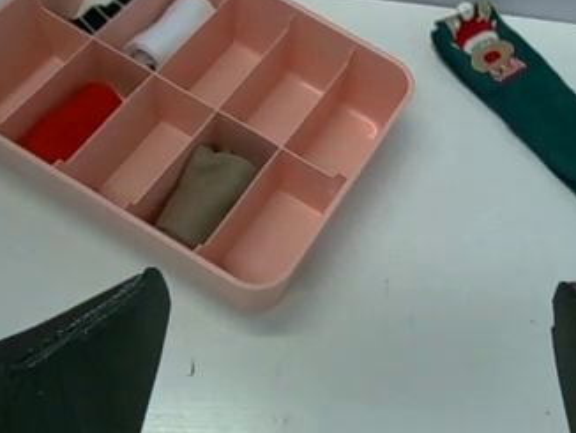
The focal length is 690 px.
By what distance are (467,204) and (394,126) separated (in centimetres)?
10.0

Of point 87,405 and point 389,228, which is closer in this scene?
point 87,405

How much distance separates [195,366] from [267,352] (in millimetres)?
55

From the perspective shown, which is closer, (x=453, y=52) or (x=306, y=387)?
(x=306, y=387)

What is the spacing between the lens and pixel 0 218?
57.6 centimetres

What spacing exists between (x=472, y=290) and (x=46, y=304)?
33.6 cm

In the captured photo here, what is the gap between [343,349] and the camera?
1.783ft

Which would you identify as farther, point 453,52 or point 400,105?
point 453,52

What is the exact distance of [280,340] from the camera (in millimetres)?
545

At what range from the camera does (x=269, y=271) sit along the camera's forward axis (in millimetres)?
566

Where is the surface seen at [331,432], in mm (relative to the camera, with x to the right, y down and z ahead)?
(33, 160, 516)

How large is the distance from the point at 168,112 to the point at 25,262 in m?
0.163

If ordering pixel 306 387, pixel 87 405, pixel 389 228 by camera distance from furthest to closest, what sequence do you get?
pixel 389 228
pixel 306 387
pixel 87 405

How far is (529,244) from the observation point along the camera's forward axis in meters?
0.592

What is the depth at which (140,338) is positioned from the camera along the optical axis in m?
0.138

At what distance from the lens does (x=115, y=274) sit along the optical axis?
0.559 m

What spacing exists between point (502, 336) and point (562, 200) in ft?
0.496

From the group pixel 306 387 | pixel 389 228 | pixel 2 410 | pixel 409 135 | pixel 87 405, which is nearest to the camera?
pixel 2 410

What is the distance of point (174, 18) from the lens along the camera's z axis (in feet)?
1.973

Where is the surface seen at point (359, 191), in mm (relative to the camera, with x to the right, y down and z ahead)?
(64, -22, 606)

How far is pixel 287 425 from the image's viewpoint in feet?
1.695

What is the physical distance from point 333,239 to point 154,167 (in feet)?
0.530

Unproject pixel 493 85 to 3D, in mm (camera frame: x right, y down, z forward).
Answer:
(201, -128, 653)
